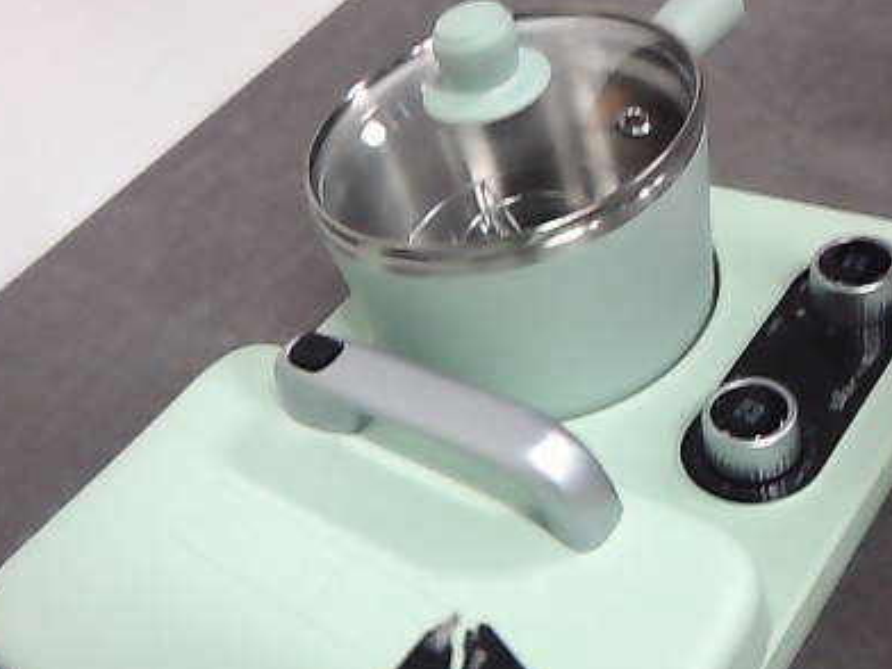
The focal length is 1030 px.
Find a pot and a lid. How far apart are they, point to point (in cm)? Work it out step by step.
Pot: pixel (474, 137), depth ≈ 39.1 cm
Lid: pixel (519, 137), depth ≈ 39.2 cm
Offset across the image ≈ 1.7 cm
Depth offset = 39.2 − 39.1 = 0.1 cm
Total distance = √(offset across the image² + depth offset²) = √(1.7² + 0.1²) = 1.7 cm
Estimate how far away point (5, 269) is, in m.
0.70
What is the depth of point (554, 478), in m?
0.31
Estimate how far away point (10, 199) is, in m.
0.69
